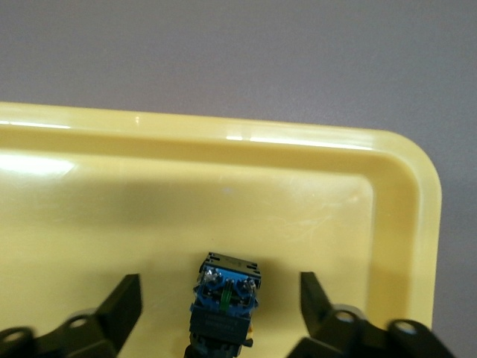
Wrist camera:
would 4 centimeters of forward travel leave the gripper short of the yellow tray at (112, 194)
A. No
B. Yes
A.
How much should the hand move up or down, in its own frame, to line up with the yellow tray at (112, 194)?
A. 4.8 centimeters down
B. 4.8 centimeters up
B.
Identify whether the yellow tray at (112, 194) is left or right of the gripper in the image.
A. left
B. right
A.
